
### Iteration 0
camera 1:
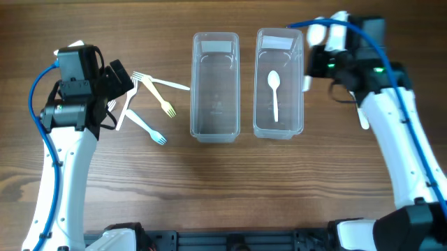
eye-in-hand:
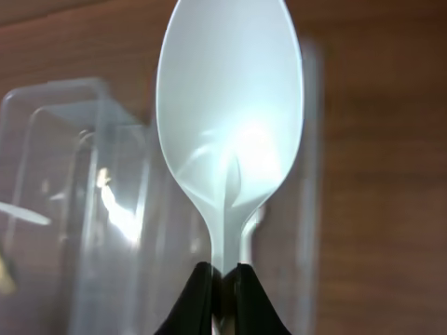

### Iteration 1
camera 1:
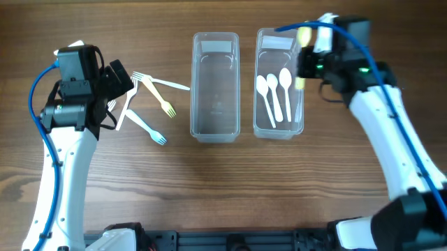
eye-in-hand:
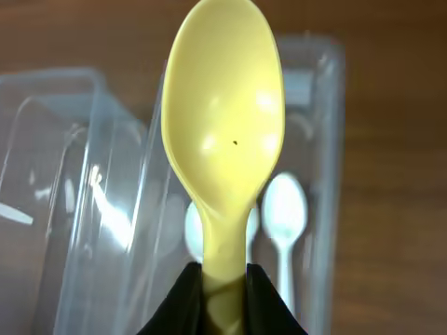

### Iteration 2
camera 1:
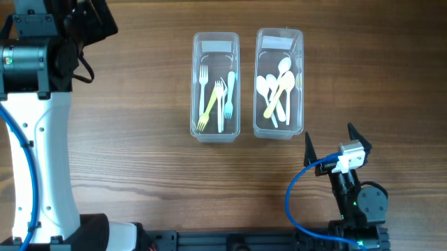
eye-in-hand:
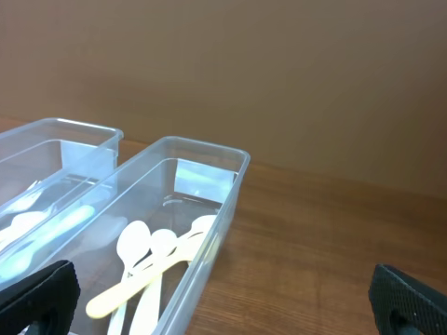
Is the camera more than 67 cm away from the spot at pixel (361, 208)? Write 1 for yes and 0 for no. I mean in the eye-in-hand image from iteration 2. 0
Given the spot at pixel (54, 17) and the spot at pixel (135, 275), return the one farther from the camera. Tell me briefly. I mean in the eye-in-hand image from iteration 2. That's the spot at pixel (54, 17).
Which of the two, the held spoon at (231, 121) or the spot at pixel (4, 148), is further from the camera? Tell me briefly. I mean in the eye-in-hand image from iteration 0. The spot at pixel (4, 148).
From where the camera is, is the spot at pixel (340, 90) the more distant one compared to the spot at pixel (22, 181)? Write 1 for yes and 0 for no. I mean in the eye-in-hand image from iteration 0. 0
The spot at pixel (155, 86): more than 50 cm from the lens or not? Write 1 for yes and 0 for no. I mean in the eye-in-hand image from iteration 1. 0
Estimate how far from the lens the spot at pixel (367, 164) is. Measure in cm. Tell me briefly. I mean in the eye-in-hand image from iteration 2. That's 59.0 cm.
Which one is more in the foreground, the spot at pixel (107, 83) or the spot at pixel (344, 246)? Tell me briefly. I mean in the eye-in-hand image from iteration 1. The spot at pixel (344, 246) is in front.
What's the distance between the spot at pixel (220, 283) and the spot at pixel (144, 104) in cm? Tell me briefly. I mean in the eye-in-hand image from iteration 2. Straight line: 42.8 cm.
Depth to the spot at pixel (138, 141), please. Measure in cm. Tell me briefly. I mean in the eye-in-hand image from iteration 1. The spot at pixel (138, 141) sits about 33.9 cm away.
